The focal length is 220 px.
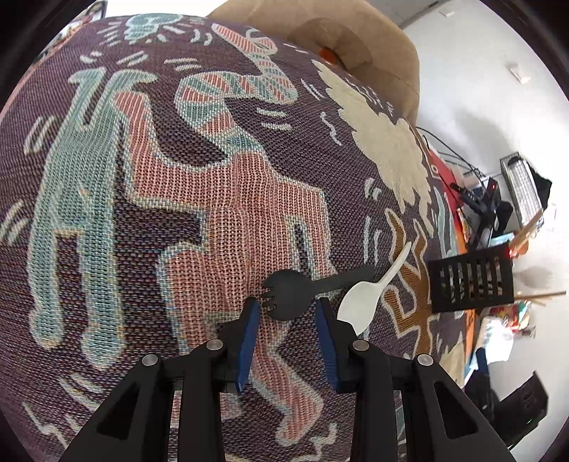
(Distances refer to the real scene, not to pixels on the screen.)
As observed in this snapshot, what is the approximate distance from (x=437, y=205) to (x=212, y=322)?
40.7 cm

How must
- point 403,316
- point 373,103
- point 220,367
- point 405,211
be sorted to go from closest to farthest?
1. point 220,367
2. point 403,316
3. point 405,211
4. point 373,103

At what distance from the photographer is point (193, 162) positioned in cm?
12.4

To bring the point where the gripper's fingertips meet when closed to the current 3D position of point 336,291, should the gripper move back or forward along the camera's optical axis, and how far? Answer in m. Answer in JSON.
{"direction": "forward", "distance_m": 0.029}

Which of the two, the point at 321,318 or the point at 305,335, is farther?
the point at 305,335

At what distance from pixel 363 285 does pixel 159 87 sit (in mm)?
230

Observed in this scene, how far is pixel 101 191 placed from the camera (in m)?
0.089

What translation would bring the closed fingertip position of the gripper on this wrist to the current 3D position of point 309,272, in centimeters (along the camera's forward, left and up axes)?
(2.0, -1.6, 1.8)

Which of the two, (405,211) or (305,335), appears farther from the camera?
(405,211)

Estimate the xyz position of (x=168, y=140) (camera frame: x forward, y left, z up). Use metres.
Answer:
(0.118, 0.078, 0.071)

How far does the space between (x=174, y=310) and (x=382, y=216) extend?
0.680 feet

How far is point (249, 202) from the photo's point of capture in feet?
0.452

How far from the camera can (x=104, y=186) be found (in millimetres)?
90

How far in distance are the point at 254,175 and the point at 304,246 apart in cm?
6.1

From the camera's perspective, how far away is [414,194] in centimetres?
27.7

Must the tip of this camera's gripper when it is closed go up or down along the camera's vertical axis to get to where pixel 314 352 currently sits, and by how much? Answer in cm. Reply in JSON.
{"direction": "down", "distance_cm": 3.8}

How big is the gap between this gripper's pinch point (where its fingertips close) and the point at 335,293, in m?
0.047

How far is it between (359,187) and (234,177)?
0.424ft

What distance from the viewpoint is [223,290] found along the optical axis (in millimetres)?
118

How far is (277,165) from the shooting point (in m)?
0.155

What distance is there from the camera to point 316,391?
0.132 metres

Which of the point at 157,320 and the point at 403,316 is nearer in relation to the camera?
the point at 157,320

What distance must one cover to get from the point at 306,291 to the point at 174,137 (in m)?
0.138

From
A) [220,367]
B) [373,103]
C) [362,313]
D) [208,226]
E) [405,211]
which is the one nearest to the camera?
[220,367]

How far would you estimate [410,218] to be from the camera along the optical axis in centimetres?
25.1

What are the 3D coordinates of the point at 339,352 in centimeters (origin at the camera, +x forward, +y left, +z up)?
(7.5, -2.0, -4.0)

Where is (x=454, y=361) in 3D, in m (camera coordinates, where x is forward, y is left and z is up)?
(0.271, -0.308, -0.209)
